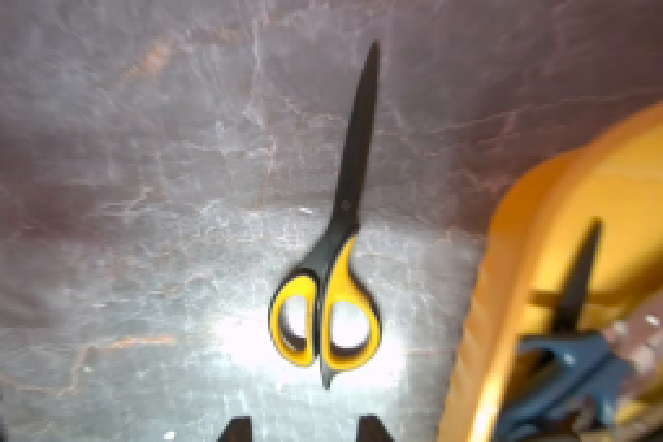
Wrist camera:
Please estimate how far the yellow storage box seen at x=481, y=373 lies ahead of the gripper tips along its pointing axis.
~1.0 in
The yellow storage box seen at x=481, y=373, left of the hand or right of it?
right
